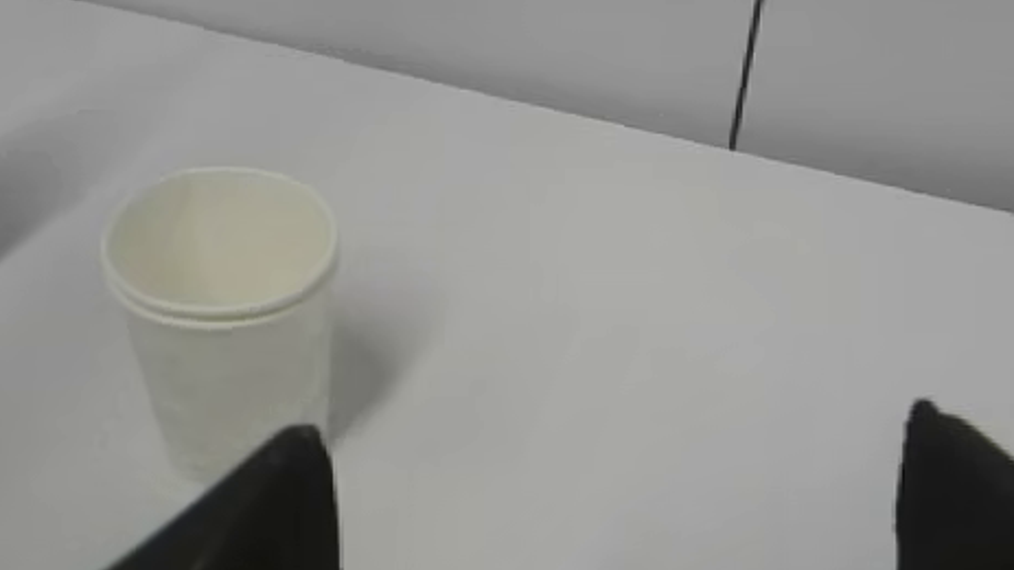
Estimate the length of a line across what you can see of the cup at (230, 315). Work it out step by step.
True span ≈ 6.0 cm
Endpoints: (134, 350), (332, 278)
Apparent span = √((332 − 134)² + (350 − 278)²) = 211 px
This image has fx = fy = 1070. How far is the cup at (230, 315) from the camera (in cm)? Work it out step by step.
Distance = focal length × true span ÷ apparent span = 1070 × 6.0 ÷ 211 = 30.4 cm
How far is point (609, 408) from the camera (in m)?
0.407
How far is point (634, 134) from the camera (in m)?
0.584
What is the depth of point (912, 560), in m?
0.114
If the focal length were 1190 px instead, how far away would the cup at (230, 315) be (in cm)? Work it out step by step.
Distance = focal length × true span ÷ apparent span = 1190 × 6.0 ÷ 211 = 33.8 cm
